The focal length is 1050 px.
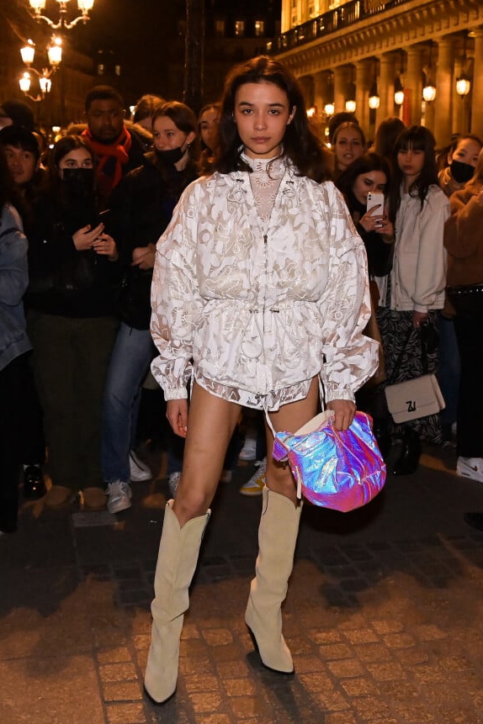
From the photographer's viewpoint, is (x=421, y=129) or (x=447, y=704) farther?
(x=421, y=129)

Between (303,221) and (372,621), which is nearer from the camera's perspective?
(303,221)

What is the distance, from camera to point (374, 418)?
818cm

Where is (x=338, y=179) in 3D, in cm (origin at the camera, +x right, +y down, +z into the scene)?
(74, -138, 796)

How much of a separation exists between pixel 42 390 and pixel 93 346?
1.44 feet

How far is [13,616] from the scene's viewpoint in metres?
4.96

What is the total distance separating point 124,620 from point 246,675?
75 centimetres

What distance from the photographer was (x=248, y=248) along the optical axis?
4027 mm

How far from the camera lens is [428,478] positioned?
24.8 feet

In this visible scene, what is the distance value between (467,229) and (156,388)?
2.47 metres

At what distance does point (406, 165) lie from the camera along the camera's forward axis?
7932 millimetres

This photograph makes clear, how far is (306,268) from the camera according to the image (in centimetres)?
407

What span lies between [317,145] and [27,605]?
2.59 metres

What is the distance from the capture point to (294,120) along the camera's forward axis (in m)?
4.24

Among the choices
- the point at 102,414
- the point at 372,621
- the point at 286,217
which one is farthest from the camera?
the point at 102,414

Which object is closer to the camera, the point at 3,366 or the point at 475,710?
the point at 475,710

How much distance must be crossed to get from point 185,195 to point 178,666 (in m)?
1.96

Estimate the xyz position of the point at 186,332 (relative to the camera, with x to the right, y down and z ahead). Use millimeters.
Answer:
(-220, -118, 4203)

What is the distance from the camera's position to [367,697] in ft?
13.9

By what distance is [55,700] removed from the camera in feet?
13.7

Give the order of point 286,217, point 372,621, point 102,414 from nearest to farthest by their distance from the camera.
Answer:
point 286,217
point 372,621
point 102,414

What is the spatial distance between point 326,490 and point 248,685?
102 centimetres

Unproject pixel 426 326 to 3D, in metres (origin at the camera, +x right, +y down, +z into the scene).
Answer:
(1.39, -0.27, 7.95)
